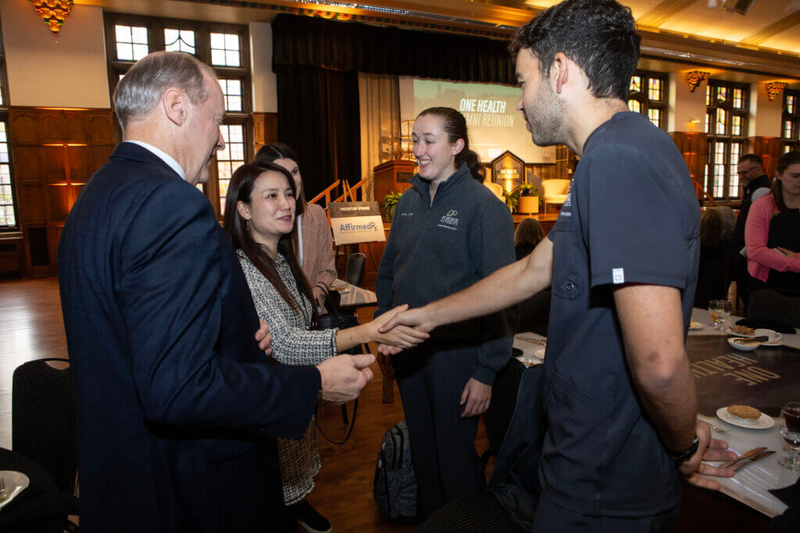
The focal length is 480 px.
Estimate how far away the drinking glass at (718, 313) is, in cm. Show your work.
Edge pixels: (719, 299), (719, 330)
Physical size: about 15.9 cm
Size in pixels = 330 - 299 = 31 px
Depth = focal length * physical size / size in pixels = 480 * 15.9 / 31 = 246.2 cm
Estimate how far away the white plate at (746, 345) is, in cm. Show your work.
Edge pixels: (727, 341), (760, 344)
Physical size: about 14.7 cm
Size in pixels = sqrt((760 - 727)^2 + (344 - 341)^2) = 33 px
Depth = focal length * physical size / size in pixels = 480 * 14.7 / 33 = 213.8 cm
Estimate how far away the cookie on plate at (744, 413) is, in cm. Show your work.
Edge pixels: (726, 409), (761, 414)
Physical size: about 10.8 cm
Size in pixels = sqrt((761 - 726)^2 + (414 - 409)^2) = 35 px
Depth = focal length * physical size / size in pixels = 480 * 10.8 / 35 = 148.1 cm
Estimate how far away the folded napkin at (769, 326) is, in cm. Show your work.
Edge pixels: (735, 321), (795, 329)
Physical size: about 30.3 cm
Size in pixels = sqrt((795 - 735)^2 + (329 - 321)^2) = 61 px
Depth = focal length * physical size / size in pixels = 480 * 30.3 / 61 = 238.4 cm
